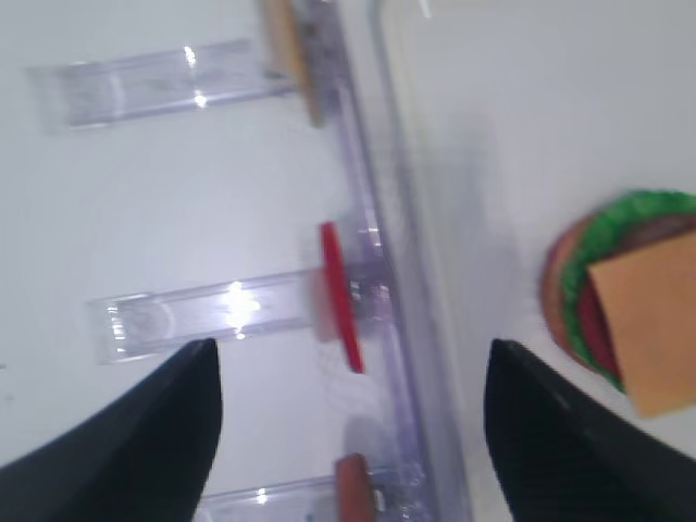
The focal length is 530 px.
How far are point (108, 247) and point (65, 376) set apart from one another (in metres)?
0.082

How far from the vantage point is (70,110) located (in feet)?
1.046

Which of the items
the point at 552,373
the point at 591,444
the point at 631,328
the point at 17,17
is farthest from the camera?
the point at 17,17

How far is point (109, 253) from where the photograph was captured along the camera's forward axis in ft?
1.058

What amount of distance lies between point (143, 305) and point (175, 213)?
5.9 cm

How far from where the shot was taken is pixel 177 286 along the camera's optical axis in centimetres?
32.4

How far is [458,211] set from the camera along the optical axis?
0.326m

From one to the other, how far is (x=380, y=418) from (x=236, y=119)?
0.666 feet

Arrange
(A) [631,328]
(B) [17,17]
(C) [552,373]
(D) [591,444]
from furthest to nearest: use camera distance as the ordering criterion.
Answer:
(B) [17,17] > (A) [631,328] > (C) [552,373] > (D) [591,444]

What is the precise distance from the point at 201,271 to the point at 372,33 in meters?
0.177

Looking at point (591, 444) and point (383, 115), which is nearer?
point (591, 444)

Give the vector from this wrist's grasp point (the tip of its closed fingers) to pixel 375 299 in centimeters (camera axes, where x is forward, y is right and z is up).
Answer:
(20.3, 1.5, -1.0)

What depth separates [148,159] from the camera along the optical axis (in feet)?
1.054

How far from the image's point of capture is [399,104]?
0.318 meters

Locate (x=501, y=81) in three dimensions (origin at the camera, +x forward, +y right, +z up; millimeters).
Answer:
(323, 92, 94)

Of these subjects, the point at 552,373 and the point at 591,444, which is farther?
the point at 552,373

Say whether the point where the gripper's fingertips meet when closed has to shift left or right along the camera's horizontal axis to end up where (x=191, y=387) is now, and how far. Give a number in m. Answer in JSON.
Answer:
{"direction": "left", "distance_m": 0.031}

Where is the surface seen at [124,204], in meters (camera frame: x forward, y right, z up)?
(0.322, -0.135, 0.019)

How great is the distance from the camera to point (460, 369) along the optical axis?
32.9 centimetres

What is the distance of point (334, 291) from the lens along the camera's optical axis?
0.251 metres

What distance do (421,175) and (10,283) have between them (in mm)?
255

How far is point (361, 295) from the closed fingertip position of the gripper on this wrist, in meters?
0.204

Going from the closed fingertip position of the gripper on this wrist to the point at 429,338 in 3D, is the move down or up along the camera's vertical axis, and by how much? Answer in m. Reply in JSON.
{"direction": "down", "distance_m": 0.035}

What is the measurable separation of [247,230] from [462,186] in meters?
0.134

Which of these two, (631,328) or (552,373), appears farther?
(631,328)

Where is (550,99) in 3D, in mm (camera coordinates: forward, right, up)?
(323, 121, 83)

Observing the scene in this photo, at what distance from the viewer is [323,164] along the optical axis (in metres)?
0.324
